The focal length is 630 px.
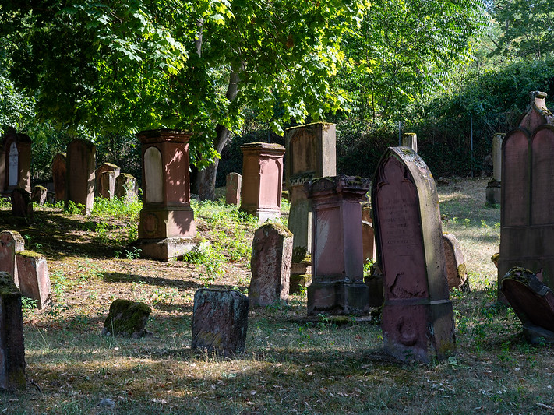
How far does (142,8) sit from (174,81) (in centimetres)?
323

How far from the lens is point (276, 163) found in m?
18.3

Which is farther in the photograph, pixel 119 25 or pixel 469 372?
pixel 119 25

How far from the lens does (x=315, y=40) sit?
1231cm

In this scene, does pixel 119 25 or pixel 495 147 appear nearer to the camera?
pixel 119 25

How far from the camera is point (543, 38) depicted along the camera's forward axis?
3684 cm

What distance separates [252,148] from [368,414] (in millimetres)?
13665

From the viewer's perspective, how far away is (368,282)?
9044 millimetres

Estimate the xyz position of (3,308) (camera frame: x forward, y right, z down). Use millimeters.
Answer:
(4743, -2058, 762)

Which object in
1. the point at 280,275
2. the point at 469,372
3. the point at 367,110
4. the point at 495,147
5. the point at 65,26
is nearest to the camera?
the point at 469,372

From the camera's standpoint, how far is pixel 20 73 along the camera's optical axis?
45.9 feet

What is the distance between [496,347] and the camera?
6.42 meters

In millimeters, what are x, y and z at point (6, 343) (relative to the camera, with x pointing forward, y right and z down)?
(4724, -2026, 1022)

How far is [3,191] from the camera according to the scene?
72.3 feet

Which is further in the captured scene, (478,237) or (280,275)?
(478,237)

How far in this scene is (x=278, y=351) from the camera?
6.18m

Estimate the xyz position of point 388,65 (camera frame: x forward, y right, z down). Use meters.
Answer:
(28.99, 5.15, -6.59)

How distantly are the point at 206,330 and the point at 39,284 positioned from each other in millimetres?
3852

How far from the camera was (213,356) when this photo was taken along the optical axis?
5833 millimetres

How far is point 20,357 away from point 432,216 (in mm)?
3747

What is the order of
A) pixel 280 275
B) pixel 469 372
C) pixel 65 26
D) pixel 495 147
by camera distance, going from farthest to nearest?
pixel 495 147
pixel 65 26
pixel 280 275
pixel 469 372

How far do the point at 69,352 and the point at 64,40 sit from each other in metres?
9.77

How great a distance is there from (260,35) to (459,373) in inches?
372
